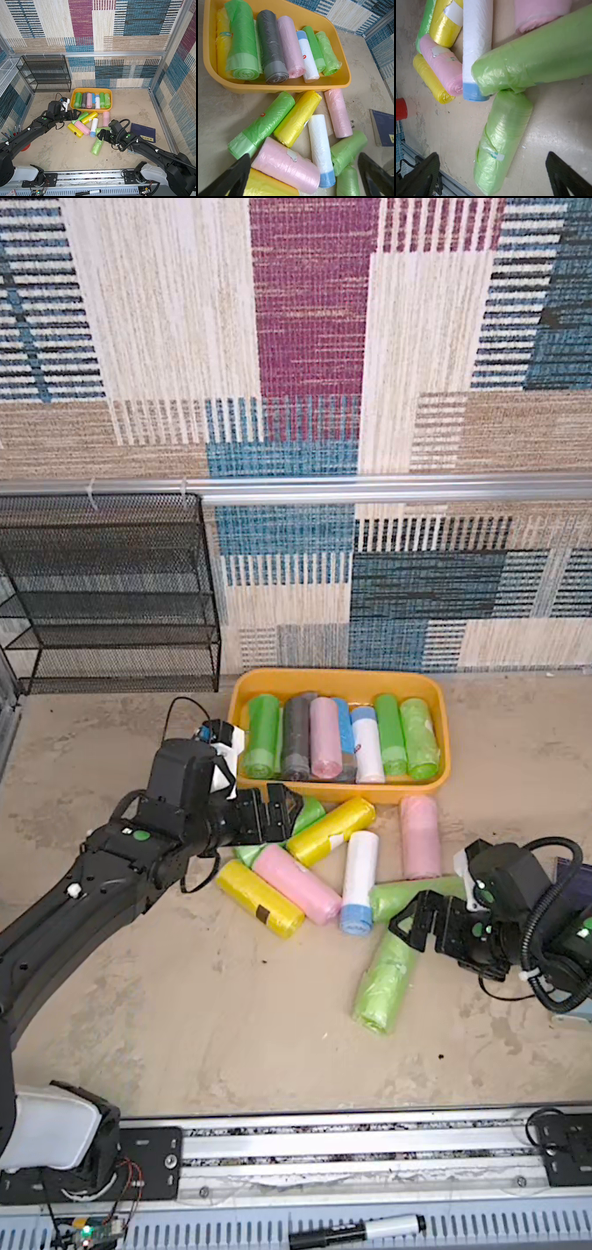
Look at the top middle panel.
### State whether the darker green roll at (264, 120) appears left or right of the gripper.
left

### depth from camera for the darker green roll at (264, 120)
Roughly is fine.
approx. 8 inches

